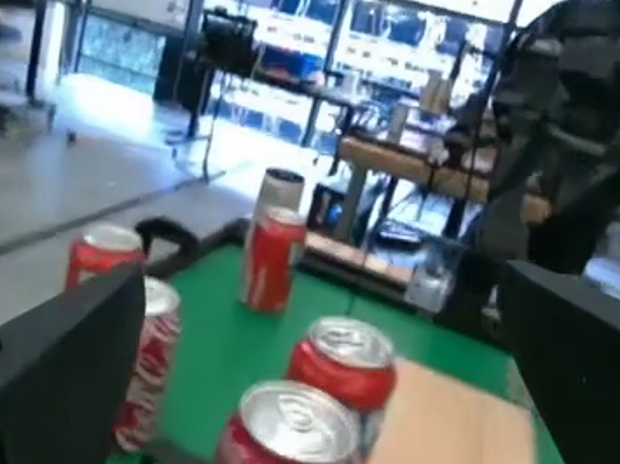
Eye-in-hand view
Direction check: does moving the soda can located at (135, 426) to the red Coca-Cola can located at (290, 433) mean going left or right in the image?
a. right
b. left
a
Does sliding the red Coca-Cola can located at (290, 433) across to the soda can located at (135, 426) bring it closer to the camera or take it farther from the camera?
a. closer
b. farther
b
